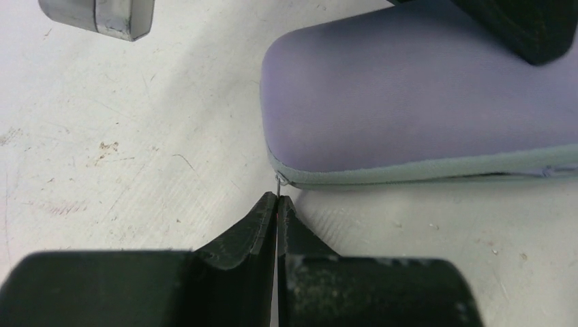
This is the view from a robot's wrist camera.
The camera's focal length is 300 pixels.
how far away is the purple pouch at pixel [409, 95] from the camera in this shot It's about 11.5 cm away.
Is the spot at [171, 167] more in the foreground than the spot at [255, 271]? No
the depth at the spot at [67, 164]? 20.5 cm from the camera.
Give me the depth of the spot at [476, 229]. I'd say 13.8 cm.
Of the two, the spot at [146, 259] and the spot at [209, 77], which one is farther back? Looks like the spot at [209, 77].
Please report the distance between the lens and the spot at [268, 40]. About 20.4 cm.
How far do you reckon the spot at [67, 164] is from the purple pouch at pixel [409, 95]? The distance is about 22.3 cm.
